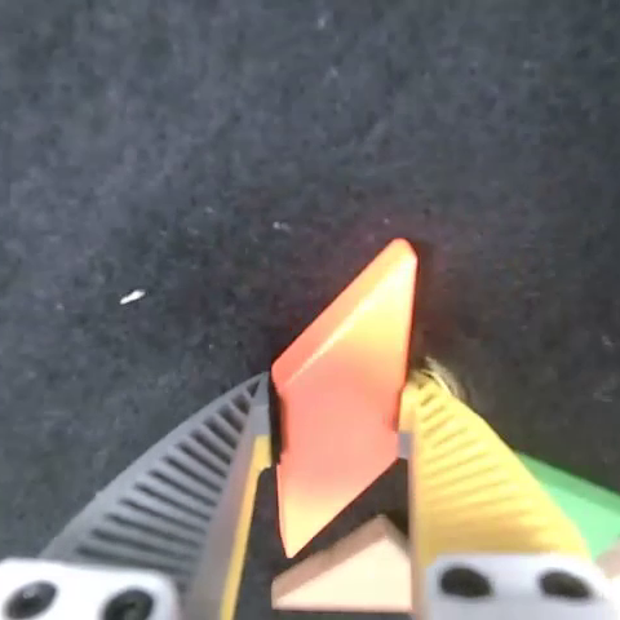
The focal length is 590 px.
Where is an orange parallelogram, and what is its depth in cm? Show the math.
Pixel: (340, 375)
Opposite edges: (277, 390), (397, 403)
Size in the image = √((397 − 277)² + (403 − 390)²) = 121 px
Physical size ≈ 2.4 cm
Distance from the camera = focal length × physical size / size in the image = 590 × 2.4 / 121 = 11.7 cm
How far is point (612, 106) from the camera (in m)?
0.094
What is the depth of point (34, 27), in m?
0.089
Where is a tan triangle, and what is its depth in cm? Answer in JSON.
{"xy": [363, 574], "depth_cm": 13.9}
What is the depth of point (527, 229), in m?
0.104
